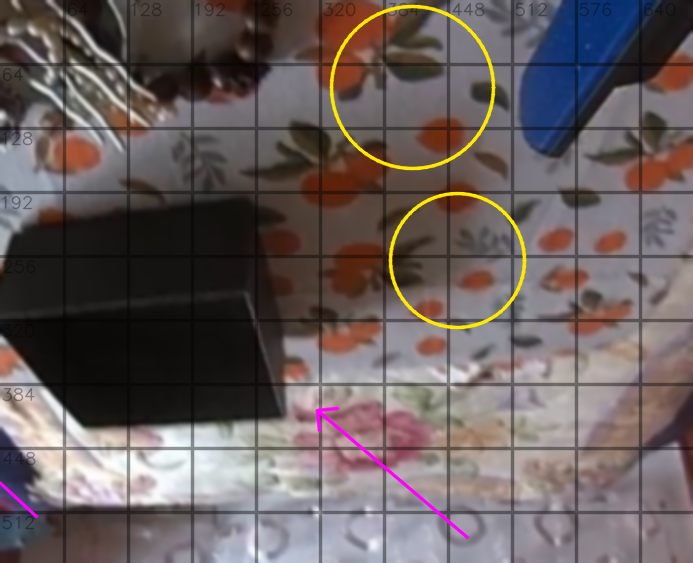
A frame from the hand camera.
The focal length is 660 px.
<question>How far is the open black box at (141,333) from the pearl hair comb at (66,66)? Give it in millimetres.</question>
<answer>208 mm.</answer>
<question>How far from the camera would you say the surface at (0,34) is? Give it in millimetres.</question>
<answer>206 mm.</answer>
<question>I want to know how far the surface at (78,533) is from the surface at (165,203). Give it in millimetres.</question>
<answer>2172 mm.</answer>
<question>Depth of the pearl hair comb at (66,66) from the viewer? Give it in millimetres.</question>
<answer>216 mm.</answer>
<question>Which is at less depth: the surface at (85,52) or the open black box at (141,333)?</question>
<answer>The surface at (85,52).</answer>
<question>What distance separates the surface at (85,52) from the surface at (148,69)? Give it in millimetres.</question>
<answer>32 mm.</answer>
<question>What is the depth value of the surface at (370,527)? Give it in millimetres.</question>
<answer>2102 mm.</answer>
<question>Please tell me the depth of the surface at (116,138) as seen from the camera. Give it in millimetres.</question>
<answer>271 mm.</answer>
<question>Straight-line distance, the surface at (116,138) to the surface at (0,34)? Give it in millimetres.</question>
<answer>75 mm.</answer>
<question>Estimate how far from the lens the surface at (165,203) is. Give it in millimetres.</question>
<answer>309 mm.</answer>
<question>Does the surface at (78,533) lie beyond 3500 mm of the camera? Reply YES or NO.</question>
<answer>NO.</answer>
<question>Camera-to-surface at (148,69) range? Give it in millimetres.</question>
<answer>246 mm.</answer>
